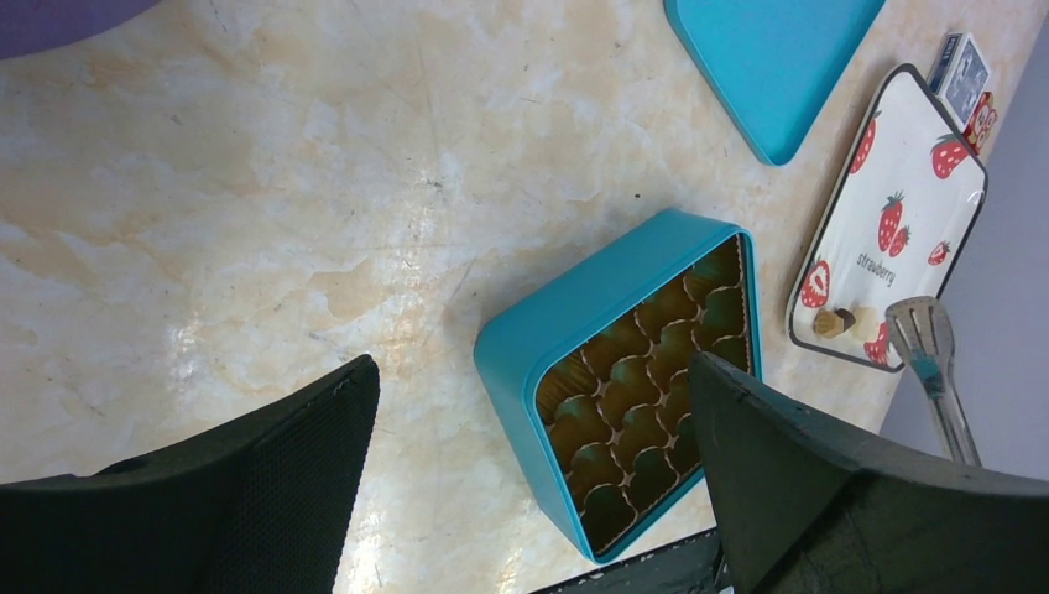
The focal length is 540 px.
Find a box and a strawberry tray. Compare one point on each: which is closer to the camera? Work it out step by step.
Box: pixel (584, 352), depth ~ 30.5 cm
Strawberry tray: pixel (904, 204), depth ~ 57.5 cm
Compare the depths: 30.5 < 57.5
Closer: box
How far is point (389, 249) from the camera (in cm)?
26.8
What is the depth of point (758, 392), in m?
0.111
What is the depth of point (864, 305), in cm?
59.4
